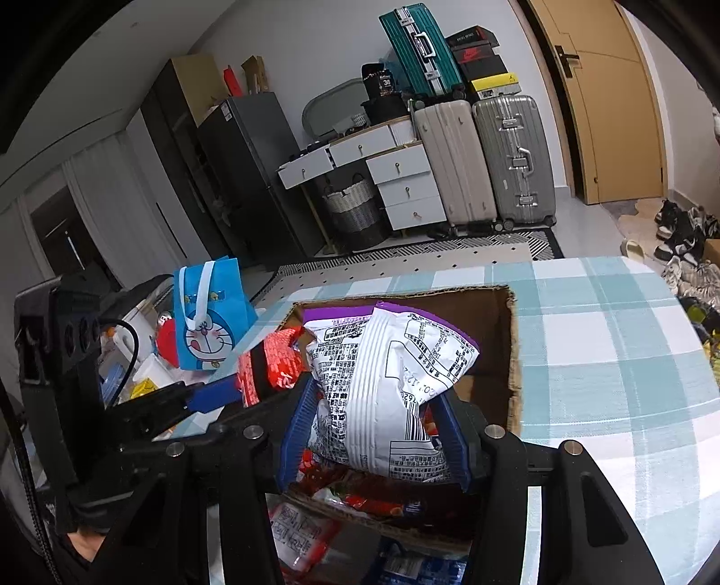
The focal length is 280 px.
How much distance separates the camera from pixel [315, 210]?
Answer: 2.089 metres
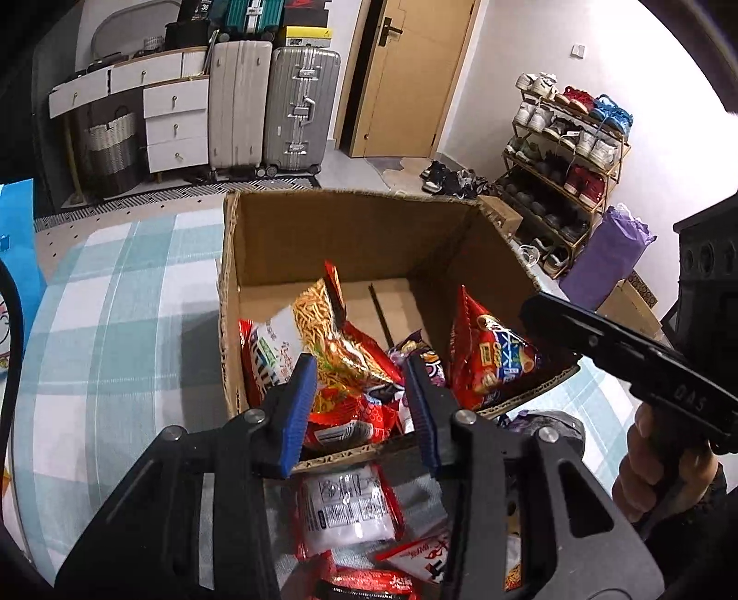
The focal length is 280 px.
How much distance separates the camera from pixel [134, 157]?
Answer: 1.415 metres
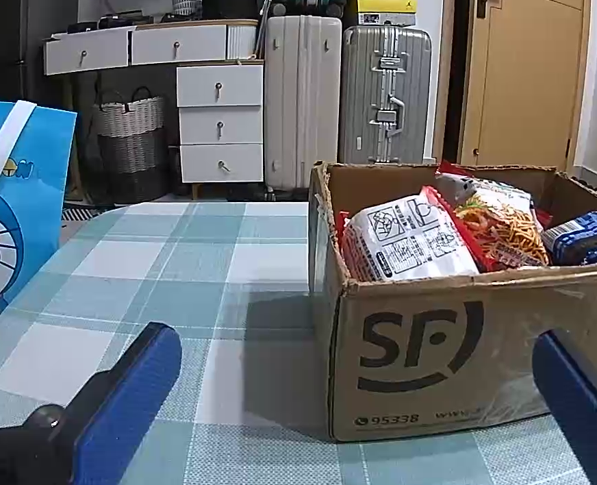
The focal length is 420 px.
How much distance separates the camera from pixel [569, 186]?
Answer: 0.354 metres
